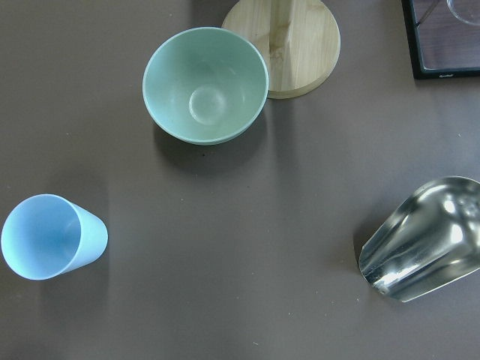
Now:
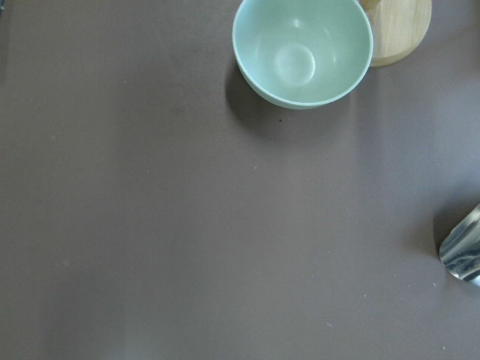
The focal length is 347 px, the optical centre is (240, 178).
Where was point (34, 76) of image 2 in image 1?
out of view
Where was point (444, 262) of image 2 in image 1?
[365, 275]
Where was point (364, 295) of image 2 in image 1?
[288, 314]
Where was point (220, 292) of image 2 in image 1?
[152, 317]
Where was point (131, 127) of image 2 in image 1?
[73, 174]
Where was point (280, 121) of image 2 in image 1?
[203, 155]
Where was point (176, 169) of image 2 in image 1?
[112, 208]
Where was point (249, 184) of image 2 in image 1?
[176, 216]
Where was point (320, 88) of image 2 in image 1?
[233, 125]
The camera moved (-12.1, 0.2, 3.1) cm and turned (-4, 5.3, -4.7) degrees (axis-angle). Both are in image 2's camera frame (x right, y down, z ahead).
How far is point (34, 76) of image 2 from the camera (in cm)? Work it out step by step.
Same point in image 1: out of view, so can't triangulate
Depth ≈ 35.9 cm
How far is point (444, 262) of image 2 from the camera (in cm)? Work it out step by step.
Same point in image 1: (365, 275)
Lens distortion: small
Without the rotation = (365, 275) rotated by (4, -5.3, 4.7) degrees = (321, 255)
Shift in x = 321 − 444 = -123 px
Pixels from centre = 321 − 240 = 81 px
Depth = (focal length × move right − pixels from centre × move ahead) ÷ shift = (347 × (-12.1) − 81 × 3.1) ÷ (-123) = (-4198.7 − 251.1) ÷ (-123) = -4449.8 ÷ (-123) = 36.2 cm
